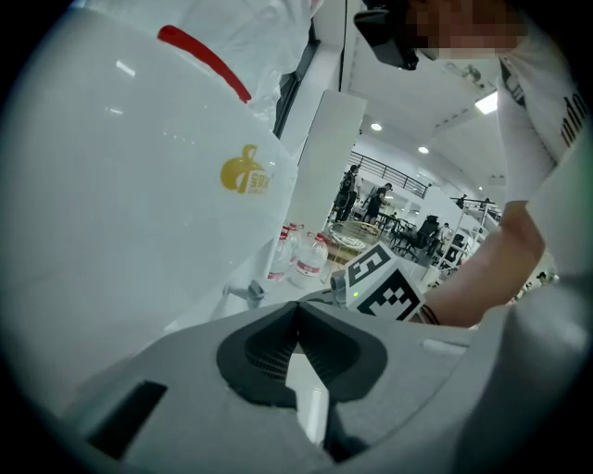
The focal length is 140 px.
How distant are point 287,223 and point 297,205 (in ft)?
0.670

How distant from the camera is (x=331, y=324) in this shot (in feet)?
0.218

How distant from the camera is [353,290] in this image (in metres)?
0.123

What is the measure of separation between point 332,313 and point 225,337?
6.4 centimetres

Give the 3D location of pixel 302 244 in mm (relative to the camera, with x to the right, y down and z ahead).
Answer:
(53, 89, 1210)

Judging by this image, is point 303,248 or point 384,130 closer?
point 303,248

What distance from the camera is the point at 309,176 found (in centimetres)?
122.8

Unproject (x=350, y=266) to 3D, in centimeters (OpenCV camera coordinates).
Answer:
(7.0, 4.1, 17.2)

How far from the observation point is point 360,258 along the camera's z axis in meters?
0.164

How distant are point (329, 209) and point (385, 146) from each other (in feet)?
20.235

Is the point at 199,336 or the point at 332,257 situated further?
the point at 332,257

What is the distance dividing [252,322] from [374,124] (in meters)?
7.099

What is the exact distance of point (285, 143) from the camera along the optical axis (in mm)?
1164

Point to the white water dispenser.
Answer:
(139, 185)

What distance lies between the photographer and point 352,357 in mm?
48

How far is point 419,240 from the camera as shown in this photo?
2.466 metres

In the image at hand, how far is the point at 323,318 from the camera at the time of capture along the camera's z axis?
75 millimetres

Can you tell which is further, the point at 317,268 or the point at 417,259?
the point at 417,259
